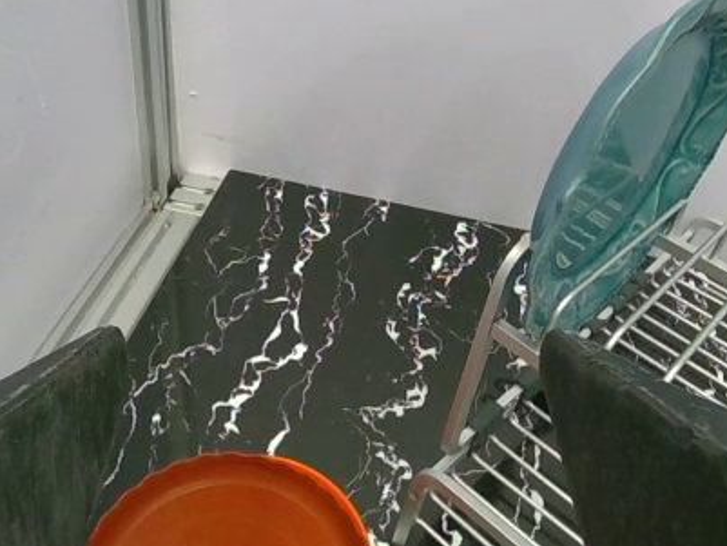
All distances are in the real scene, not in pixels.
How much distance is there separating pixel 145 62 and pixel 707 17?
53.8 centimetres

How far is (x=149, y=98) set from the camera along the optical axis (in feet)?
2.351

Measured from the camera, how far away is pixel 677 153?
40.9cm

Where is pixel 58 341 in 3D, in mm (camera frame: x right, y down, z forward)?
(-271, 61, 622)

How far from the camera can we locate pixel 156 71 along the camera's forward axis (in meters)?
0.701

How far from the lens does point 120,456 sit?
0.509 meters

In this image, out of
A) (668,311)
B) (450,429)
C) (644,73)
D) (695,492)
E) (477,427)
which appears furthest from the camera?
(668,311)

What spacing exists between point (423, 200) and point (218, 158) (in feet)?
0.767

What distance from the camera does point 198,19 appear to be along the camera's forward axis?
68.1 cm

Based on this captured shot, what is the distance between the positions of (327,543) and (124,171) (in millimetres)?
441

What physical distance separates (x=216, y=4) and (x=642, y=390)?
65.0 centimetres

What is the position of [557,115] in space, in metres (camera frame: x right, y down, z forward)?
(0.187, -0.153, 0.682)

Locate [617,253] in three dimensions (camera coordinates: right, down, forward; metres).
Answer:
(0.132, -0.011, 0.369)

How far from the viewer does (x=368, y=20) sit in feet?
2.140

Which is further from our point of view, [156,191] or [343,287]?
[156,191]

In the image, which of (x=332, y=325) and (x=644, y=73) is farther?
(x=332, y=325)

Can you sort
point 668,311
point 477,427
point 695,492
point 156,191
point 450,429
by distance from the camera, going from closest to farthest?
point 695,492
point 450,429
point 477,427
point 668,311
point 156,191

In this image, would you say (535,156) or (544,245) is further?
(535,156)

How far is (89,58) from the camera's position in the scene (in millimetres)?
597

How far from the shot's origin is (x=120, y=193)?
2.362ft

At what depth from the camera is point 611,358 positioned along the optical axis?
12.5cm

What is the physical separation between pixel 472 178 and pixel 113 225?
0.376 meters

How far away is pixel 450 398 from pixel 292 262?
208 millimetres
